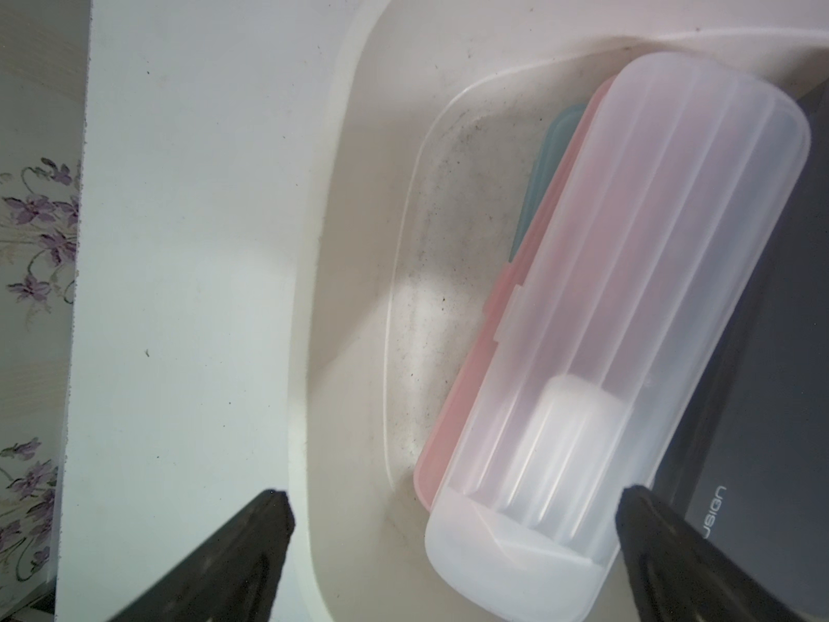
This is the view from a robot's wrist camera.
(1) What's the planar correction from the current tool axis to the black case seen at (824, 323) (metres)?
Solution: right 0.144 m, then up 0.021 m
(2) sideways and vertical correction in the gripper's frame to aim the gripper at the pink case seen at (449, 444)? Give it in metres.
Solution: left 0.004 m, then down 0.031 m
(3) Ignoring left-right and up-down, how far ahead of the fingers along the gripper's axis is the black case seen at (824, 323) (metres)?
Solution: around 0.056 m
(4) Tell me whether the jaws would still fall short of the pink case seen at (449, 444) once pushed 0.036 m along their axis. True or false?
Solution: true
